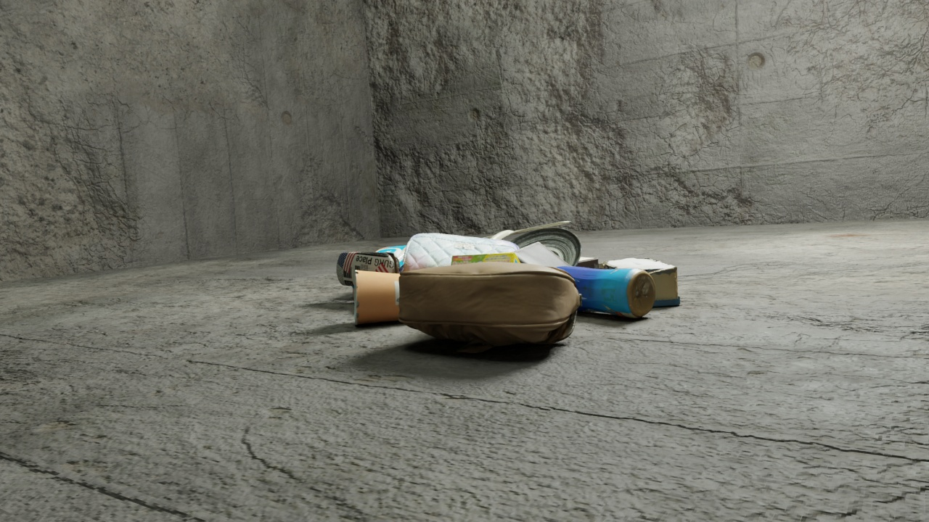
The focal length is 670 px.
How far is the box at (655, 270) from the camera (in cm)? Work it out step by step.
Opposite edges: (606, 267), (677, 267)
Real size ≈ 10.6 cm
Apparent size = 677 - 606 = 71 px
Depth = focal length · real size / apparent size = 670 · 10.6 / 71 = 100.0 cm
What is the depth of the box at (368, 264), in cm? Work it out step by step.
Opposite edges: (336, 269), (400, 269)
Real size ≈ 11.2 cm
Apparent size = 400 - 336 = 64 px
Depth = focal length · real size / apparent size = 670 · 11.2 / 64 = 117.2 cm
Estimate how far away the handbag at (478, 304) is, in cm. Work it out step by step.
Opposite edges: (398, 304), (579, 304)
Real size ≈ 20.5 cm
Apparent size = 579 - 398 = 181 px
Depth = focal length · real size / apparent size = 670 · 20.5 / 181 = 75.9 cm
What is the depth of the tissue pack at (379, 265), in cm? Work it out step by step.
Opposite edges: (345, 271), (403, 262)
Real size ≈ 11.3 cm
Apparent size = √((403 - 345)² + (271 - 262)²) = 59 px
Depth = focal length · real size / apparent size = 670 · 11.3 / 59 = 128.3 cm
